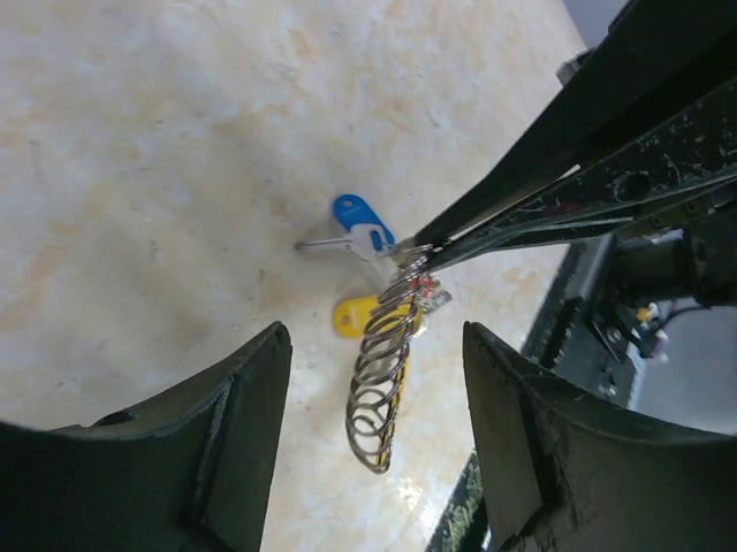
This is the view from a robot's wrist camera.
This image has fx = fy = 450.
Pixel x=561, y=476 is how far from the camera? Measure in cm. 6.9 centimeters
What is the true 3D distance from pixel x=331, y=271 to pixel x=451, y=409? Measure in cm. 12.7 centimeters
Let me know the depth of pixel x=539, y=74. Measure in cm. 47.7 centimeters
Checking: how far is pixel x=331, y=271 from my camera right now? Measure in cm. 26.3 centimeters
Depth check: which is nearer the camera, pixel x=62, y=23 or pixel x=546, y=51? pixel x=62, y=23
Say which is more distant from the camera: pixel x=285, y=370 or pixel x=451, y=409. pixel x=451, y=409
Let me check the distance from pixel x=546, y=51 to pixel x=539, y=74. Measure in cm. 4.4 centimeters
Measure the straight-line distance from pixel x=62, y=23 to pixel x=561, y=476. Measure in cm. 25.7 centimeters
